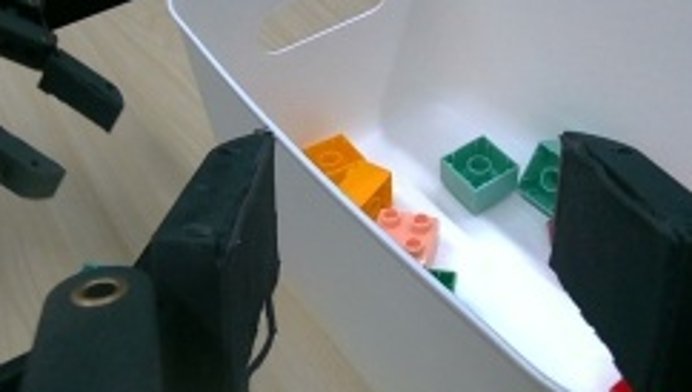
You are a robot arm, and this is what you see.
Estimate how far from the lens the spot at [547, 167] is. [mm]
About 337 millimetres from the camera.

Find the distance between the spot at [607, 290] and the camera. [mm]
Close to 84 millimetres.

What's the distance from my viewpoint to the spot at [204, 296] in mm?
Depth: 72 millimetres.

